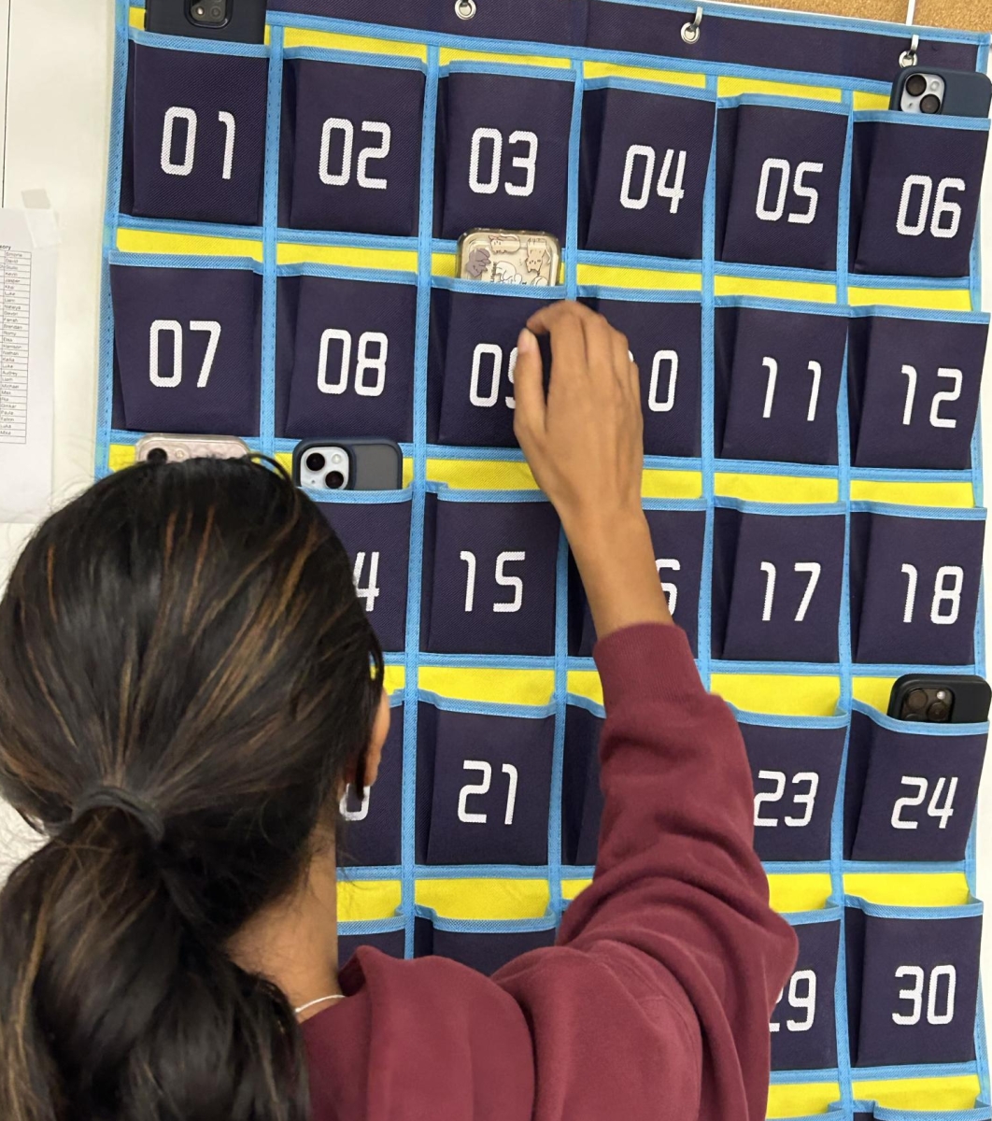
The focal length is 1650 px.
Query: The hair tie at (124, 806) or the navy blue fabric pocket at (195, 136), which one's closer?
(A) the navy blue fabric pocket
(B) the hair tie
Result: (B) the hair tie
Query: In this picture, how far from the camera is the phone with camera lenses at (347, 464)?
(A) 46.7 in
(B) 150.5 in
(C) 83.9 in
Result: (A) 46.7 in
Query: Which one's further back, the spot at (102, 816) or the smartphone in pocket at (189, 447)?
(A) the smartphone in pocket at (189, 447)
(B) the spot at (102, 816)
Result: (A) the smartphone in pocket at (189, 447)
